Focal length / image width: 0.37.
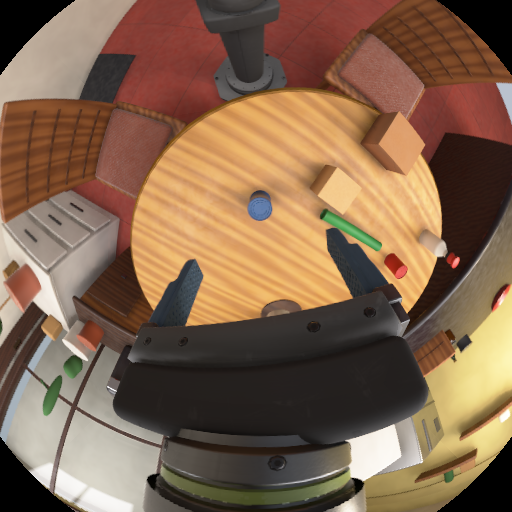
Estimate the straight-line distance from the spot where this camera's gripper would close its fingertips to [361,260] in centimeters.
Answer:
8.1

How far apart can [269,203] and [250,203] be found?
47 millimetres

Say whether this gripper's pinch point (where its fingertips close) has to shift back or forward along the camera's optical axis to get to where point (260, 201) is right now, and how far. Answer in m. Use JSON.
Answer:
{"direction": "forward", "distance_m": 0.295}

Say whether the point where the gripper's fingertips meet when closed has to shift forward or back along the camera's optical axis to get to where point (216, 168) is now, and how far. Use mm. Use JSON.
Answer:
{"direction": "forward", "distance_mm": 330}

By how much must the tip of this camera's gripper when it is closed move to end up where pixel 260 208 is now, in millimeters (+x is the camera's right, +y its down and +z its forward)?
(8, -117, 305)

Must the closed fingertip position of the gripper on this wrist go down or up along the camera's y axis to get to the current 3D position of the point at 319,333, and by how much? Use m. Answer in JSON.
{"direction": "down", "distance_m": 0.027}

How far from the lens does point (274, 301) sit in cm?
73.8

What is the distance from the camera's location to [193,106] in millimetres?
960

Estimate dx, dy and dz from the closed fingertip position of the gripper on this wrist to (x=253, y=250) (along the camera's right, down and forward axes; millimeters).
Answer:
(-12, -17, 468)

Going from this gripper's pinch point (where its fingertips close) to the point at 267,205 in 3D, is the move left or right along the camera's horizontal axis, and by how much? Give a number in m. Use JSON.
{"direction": "right", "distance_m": 0.025}

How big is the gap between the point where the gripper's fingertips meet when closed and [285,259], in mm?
493

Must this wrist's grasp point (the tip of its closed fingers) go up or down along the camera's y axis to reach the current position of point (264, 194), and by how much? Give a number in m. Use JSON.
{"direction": "up", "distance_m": 0.161}

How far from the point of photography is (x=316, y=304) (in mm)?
752

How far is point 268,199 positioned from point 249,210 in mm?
56

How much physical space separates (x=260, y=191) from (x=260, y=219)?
0.091 meters

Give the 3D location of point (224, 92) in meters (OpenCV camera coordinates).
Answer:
(-0.203, -1.053, 0.883)

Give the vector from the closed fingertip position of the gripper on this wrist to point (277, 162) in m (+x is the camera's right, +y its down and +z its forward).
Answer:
(0.056, -0.255, 0.319)

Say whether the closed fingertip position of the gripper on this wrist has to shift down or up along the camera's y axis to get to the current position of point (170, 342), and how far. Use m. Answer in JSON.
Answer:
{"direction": "down", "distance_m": 0.037}

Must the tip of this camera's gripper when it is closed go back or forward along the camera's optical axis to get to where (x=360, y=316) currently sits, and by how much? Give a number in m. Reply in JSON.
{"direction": "back", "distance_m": 0.099}

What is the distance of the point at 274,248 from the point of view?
0.616 metres
